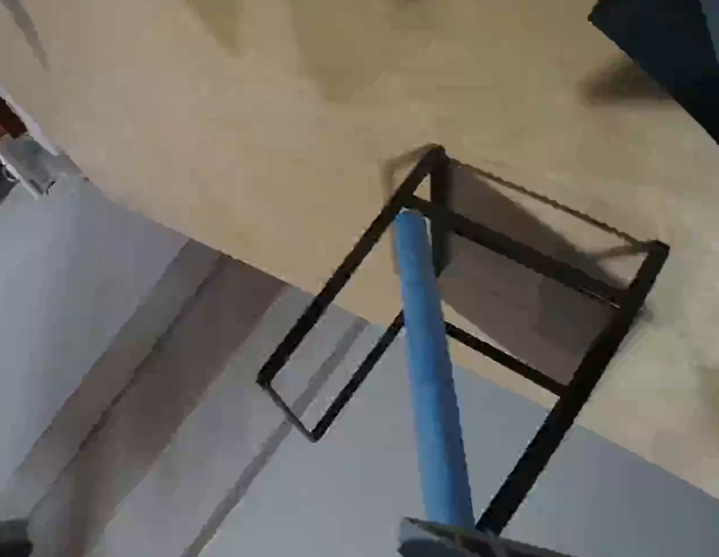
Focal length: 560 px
distance from camera to the spot at pixel (639, 220)? Round it.

0.24 meters

In this image, which is closer: the spot at pixel (398, 47) or the spot at pixel (162, 11)?

The spot at pixel (398, 47)

Estimate the real-world distance between the spot at pixel (162, 11) and the spot at pixel (398, 47). Round it.

0.16 meters

